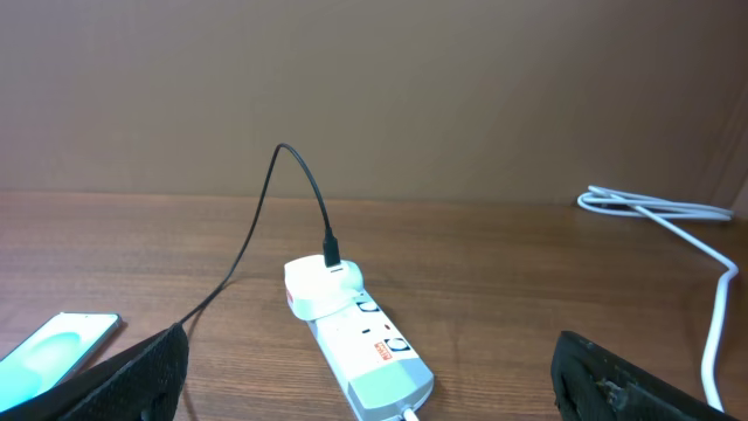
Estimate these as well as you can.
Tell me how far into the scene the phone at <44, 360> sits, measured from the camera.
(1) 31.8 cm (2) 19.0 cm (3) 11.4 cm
1

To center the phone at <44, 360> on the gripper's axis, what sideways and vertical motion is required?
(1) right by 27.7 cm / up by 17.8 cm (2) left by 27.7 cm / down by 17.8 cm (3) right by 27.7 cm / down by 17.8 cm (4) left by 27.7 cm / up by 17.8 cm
2

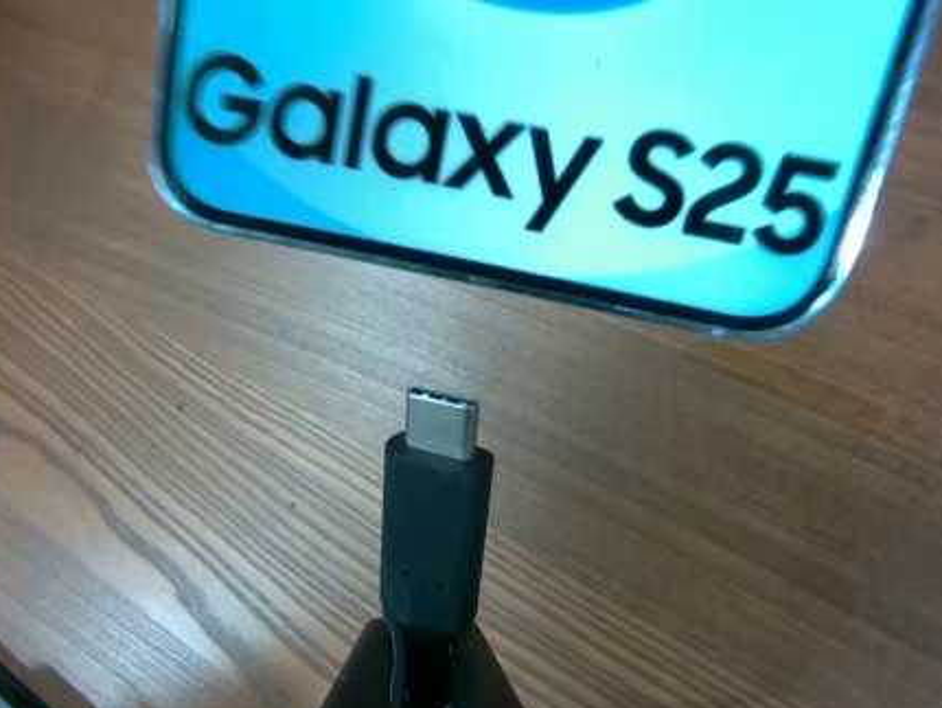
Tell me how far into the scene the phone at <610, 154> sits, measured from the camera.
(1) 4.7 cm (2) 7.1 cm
2

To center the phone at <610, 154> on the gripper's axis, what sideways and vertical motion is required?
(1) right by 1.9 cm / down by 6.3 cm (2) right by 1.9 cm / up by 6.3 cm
2

